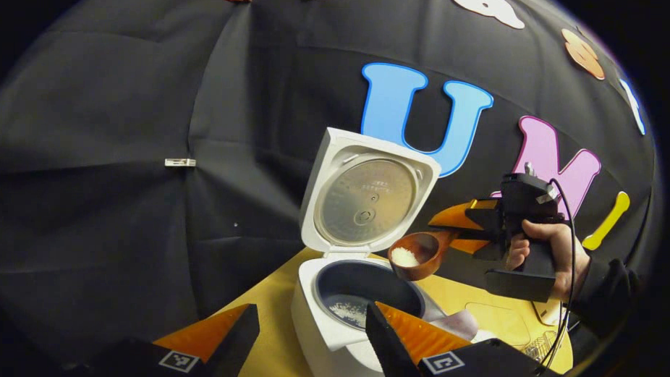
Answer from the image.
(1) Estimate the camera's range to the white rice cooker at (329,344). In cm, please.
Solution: About 22.3 centimeters.
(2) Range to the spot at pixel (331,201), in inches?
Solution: About 14.8 inches.
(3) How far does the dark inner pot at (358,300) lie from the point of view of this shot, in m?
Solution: About 0.452 meters.
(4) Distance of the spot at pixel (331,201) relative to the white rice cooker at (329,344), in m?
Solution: About 0.243 meters.
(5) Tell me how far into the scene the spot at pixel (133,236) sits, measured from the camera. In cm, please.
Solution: About 44.5 centimeters.
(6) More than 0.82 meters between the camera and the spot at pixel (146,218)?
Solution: No.
